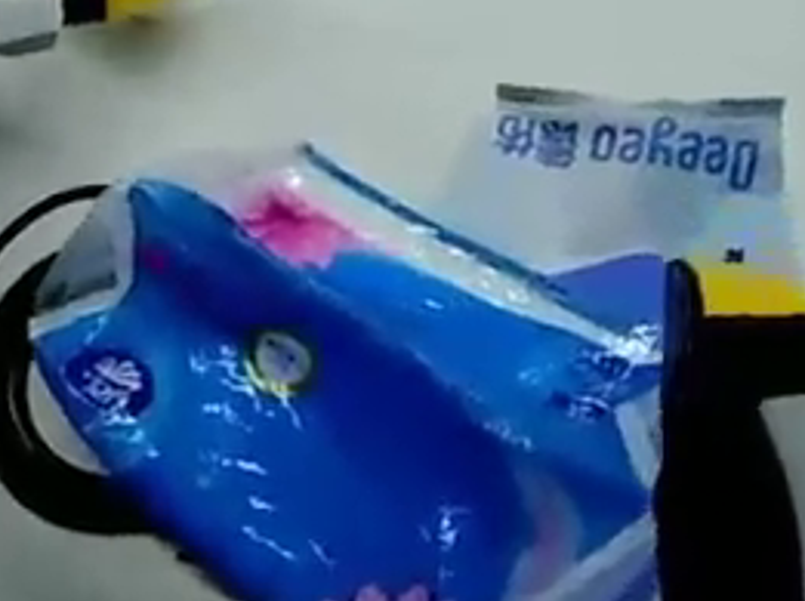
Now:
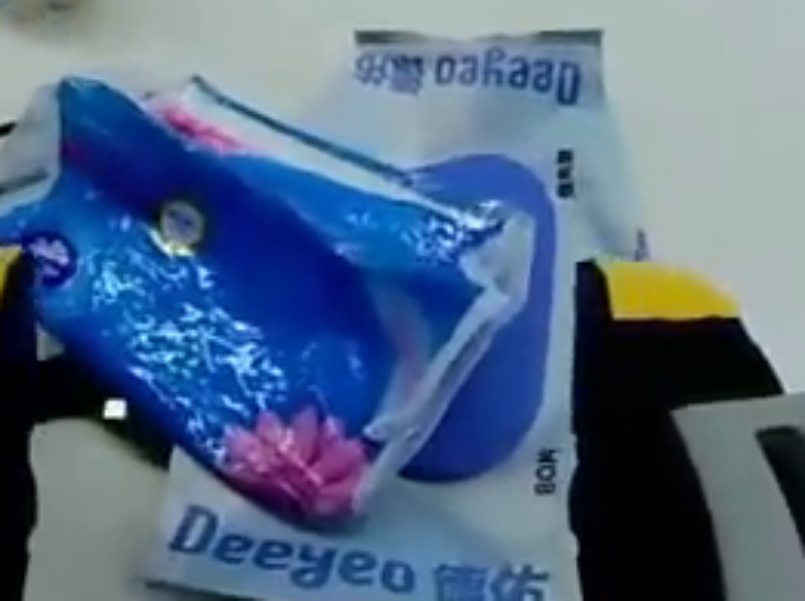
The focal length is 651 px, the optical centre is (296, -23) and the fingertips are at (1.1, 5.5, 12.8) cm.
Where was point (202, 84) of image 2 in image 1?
[312, 155]
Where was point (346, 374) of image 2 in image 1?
[469, 555]
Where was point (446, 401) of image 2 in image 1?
out of view
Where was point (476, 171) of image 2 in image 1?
[635, 275]
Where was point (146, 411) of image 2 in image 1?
[228, 568]
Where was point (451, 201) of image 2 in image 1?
[607, 323]
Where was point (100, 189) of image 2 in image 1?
[182, 307]
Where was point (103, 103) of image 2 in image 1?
[186, 214]
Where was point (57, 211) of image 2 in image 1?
[127, 326]
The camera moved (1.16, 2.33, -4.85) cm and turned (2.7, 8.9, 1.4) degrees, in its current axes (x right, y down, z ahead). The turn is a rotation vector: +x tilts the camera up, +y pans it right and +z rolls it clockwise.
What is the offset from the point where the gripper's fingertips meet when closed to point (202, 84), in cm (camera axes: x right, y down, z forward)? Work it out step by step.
Match in image 1: (312, 155)
Lens distortion: small
With the camera's turn undone = (312, 155) rotated by (-2.7, -8.9, -1.4) degrees = (215, 191)
Parallax in y = 191 - 84 = 107 px
Pixels from centre = 191 - (-23) = 214 px
Depth = (focal length * move down - pixels from centre * move ahead) / parallax = (651 * 2.33 - 214 * (-4.85)) / 107 = (1516.83 - (-1037.9)) / 107 = 2554.73 / 107 = 23.9 cm
Right of the camera = (x - centre x) * depth / focal length = (202 - 296) * 23.9 / 651 = -3.5 cm
Down from the camera = (y - centre y) * depth / focal length = (84 - (-23)) * 23.9 / 651 = 3.9 cm
From the fingertips = (right, down, depth) - fingertips = (-3.5, 3.9, 23.9) - (1.1, 5.5, 12.8) = (-4.6, -1.6, 11.1) cm
Is that point where the fingertips would close? no
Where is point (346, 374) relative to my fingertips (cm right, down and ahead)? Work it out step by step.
Match in image 1: (469, 555)
Lens distortion: too large to triangulate
Depth ≈ 13.5 cm
Right of the camera ≈ 1.2 cm
Down from the camera ≈ 9.5 cm
From the fingertips = (right, down, depth) - fingertips = (1.2, 9.5, 13.5) - (1.1, 5.5, 12.8) = (0.1, 4.0, 0.7) cm
Is that point where the fingertips would close? no
